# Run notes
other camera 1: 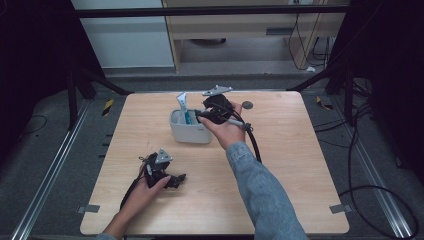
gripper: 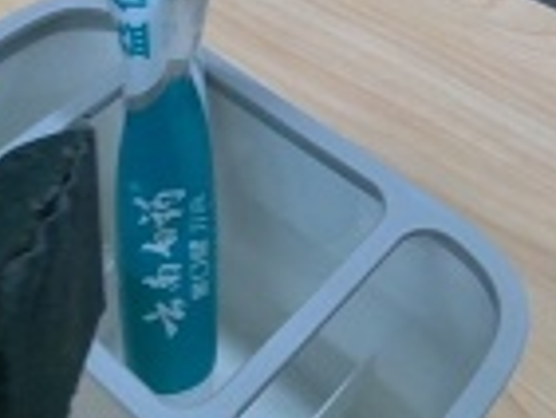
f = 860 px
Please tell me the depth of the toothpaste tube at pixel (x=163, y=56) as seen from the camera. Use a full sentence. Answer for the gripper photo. Looking through the camera, the toothpaste tube at pixel (x=163, y=56) is about 17.3 centimeters away.
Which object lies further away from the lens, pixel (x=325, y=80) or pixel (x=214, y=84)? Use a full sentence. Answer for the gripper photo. Of pixel (x=325, y=80) and pixel (x=214, y=84), the one farther from the camera is pixel (x=325, y=80).
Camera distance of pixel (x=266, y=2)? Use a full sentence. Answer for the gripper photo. Relative to the camera, pixel (x=266, y=2) sits at a depth of 39.2 centimeters.
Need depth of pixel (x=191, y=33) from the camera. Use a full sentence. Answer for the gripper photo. The depth of pixel (x=191, y=33) is 18.1 centimeters.
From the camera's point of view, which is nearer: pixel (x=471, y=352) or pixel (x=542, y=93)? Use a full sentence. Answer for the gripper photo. Of pixel (x=471, y=352) and pixel (x=542, y=93), the shallower in depth is pixel (x=471, y=352).
